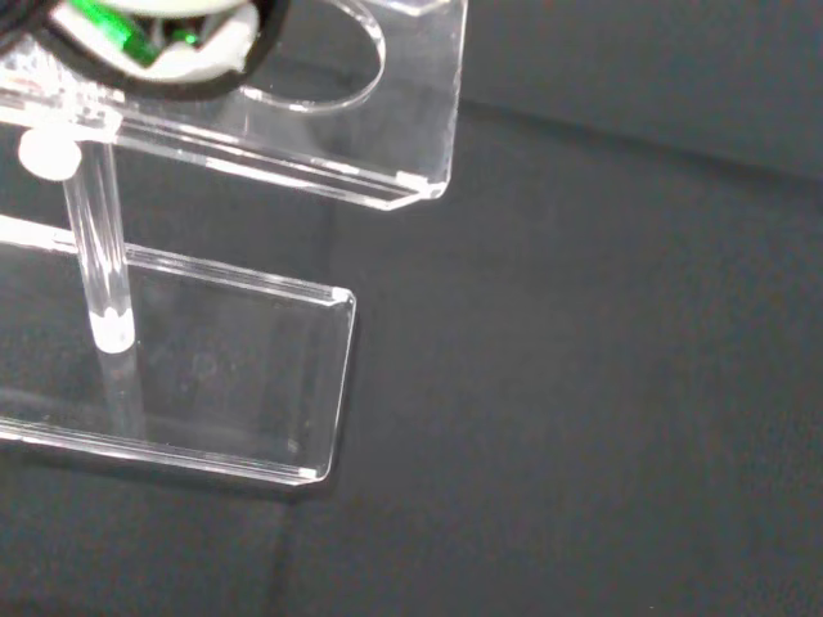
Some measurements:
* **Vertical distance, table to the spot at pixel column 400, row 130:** 18.8 centimetres
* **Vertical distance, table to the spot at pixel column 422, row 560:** 0.0 centimetres
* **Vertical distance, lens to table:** 32.5 centimetres
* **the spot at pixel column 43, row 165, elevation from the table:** 15.2 centimetres
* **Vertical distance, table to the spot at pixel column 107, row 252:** 8.1 centimetres
